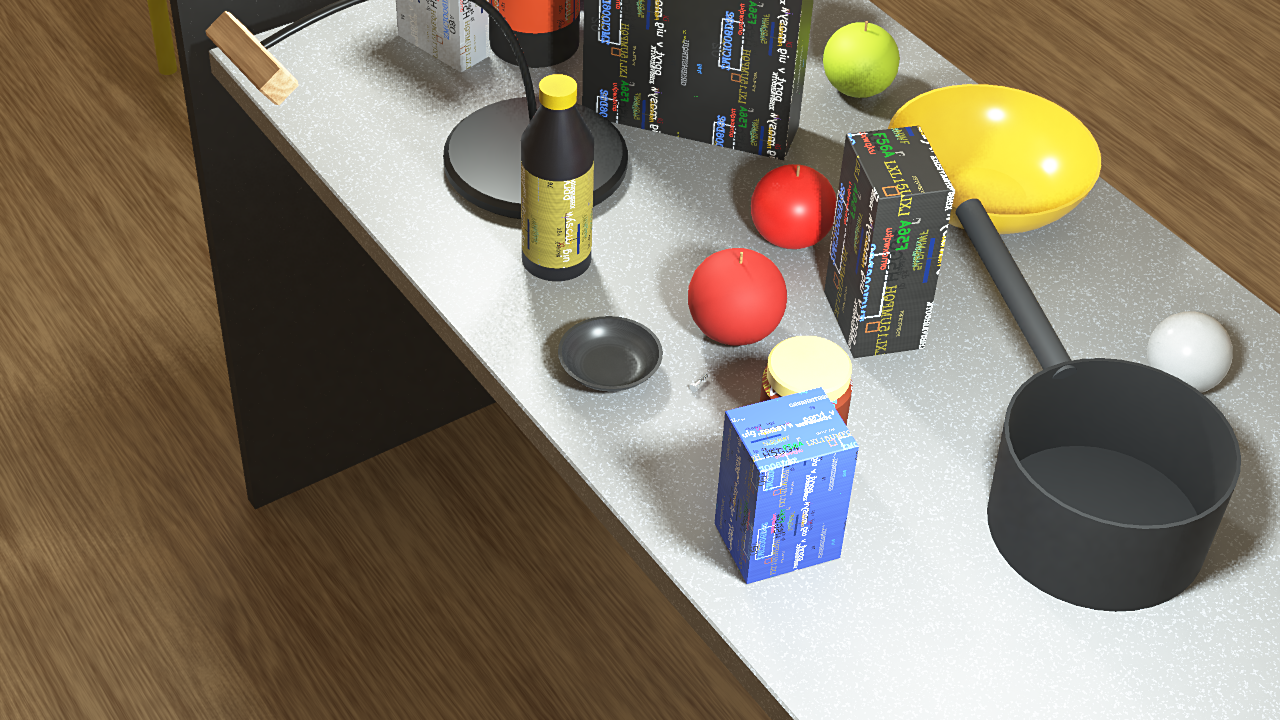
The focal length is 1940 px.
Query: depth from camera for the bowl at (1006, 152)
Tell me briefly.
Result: Estimated at 178 cm.
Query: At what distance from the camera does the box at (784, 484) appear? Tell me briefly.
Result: Looks like 135 cm.
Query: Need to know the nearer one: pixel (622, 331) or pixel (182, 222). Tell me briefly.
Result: Pixel (622, 331) is nearer the lens.
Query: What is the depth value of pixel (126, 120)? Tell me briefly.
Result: Roughly 292 cm.
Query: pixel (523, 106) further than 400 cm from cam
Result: nope
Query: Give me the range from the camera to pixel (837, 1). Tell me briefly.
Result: It's about 197 cm away.
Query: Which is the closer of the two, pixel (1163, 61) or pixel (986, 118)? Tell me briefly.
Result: Pixel (986, 118) is in front.
